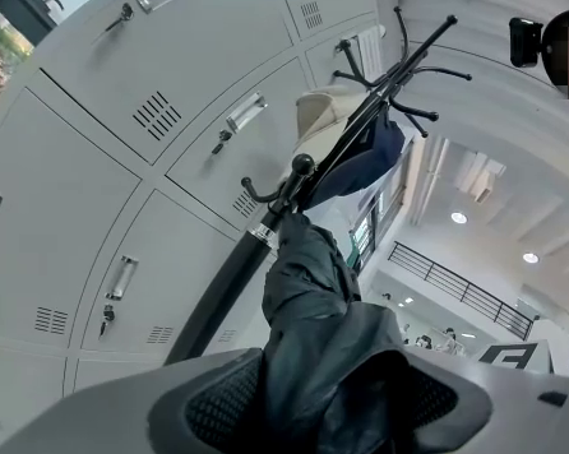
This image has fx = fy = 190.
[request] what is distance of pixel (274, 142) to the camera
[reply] 49.8 centimeters from the camera.
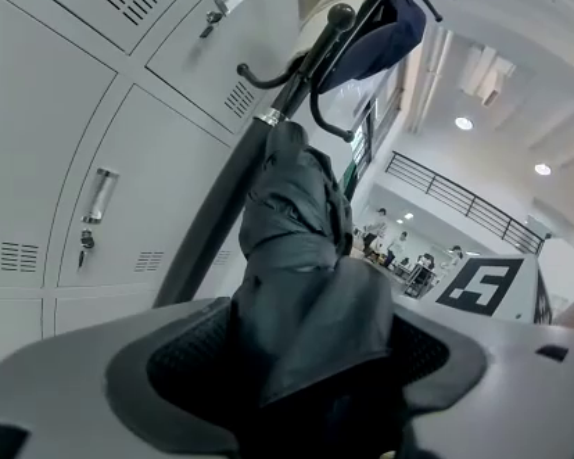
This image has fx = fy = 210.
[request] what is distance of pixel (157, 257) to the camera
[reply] 48.7 centimeters from the camera.
